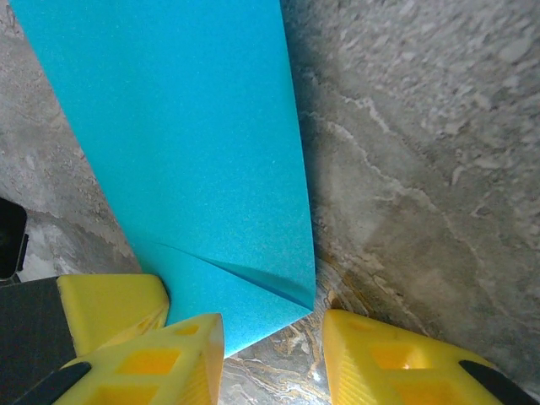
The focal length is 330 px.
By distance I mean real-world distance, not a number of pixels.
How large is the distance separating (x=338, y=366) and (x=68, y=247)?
0.212 metres

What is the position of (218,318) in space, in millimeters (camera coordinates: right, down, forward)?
(-14, 31, 87)

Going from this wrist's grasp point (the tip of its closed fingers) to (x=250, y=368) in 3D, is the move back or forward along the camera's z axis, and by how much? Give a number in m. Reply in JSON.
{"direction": "forward", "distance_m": 0.037}

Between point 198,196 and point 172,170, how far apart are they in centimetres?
1.3

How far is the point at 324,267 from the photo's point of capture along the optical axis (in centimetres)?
8.7

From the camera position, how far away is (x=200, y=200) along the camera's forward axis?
106mm

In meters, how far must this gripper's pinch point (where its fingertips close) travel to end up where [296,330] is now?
0.013

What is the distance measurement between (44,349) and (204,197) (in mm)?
81

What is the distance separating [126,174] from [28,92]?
0.096 metres

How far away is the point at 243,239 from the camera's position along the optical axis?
3.95 inches

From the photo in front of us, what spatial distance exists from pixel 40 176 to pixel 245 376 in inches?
7.00

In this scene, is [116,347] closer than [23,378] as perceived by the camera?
Yes

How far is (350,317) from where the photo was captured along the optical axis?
8.4cm

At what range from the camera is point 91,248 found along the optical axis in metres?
0.194

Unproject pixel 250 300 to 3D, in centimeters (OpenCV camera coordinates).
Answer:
(-0.7, 3.2, 10.9)

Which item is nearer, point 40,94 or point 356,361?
point 356,361

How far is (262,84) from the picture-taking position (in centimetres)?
7.6

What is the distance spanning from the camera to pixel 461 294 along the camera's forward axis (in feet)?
0.220

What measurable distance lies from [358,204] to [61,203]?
194mm

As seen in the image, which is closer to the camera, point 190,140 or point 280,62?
point 280,62

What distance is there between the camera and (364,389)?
2.30 inches

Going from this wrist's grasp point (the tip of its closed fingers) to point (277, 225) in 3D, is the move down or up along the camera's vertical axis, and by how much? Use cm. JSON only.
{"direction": "up", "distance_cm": 2.9}

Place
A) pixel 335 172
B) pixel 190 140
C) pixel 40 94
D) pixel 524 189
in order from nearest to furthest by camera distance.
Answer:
pixel 524 189
pixel 335 172
pixel 190 140
pixel 40 94

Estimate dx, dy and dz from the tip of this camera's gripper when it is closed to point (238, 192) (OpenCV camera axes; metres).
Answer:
(-0.010, -0.038, 0.001)

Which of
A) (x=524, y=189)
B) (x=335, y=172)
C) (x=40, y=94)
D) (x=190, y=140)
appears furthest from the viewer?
(x=40, y=94)

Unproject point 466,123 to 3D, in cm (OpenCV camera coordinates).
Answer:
(3.3, -1.4, 5.6)

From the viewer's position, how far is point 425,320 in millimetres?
74
